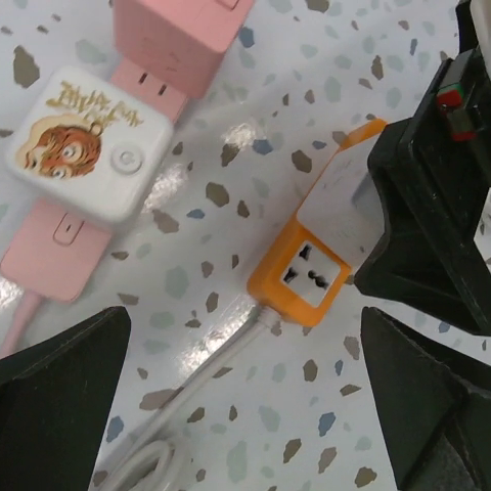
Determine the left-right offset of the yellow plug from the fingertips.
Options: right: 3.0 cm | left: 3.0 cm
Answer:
right: 3.0 cm
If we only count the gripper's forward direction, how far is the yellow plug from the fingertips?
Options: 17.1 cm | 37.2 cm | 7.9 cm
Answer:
7.9 cm
